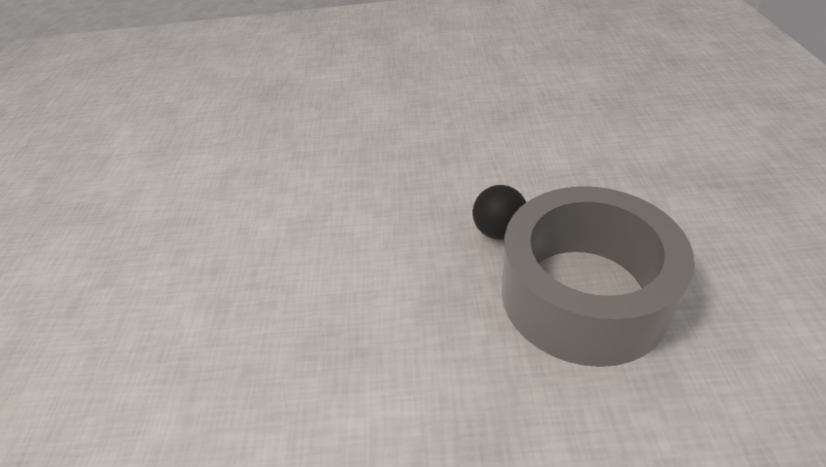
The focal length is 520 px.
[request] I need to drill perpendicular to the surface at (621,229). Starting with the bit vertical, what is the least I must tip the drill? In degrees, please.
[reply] 90
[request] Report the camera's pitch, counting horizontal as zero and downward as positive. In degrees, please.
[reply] 45
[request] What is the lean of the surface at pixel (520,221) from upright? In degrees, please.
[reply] 90
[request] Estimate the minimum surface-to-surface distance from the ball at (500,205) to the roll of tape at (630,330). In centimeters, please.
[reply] 0.6
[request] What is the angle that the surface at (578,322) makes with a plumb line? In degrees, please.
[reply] 0
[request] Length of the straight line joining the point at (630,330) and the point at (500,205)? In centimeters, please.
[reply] 11.9
